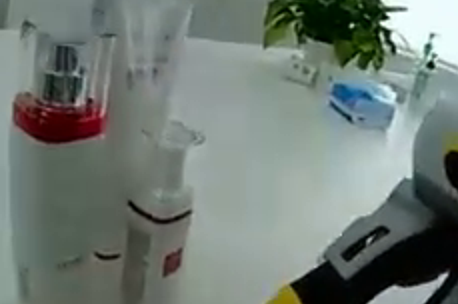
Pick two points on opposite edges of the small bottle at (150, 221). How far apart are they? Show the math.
Physical size ≈ 3.3 cm
Edge pixels: (128, 218), (189, 228)
Size in pixels = sqrt((189 - 128)^2 + (228 - 218)^2) = 62 px
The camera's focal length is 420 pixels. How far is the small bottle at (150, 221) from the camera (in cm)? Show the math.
Depth = focal length * physical size / size in pixels = 420 * 3.3 / 62 = 22.4 cm
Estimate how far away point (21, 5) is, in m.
2.179
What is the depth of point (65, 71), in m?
0.172
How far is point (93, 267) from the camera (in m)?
0.203
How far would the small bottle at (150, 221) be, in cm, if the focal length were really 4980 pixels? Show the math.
Depth = focal length * physical size / size in pixels = 4980 * 3.3 / 62 = 265.1 cm
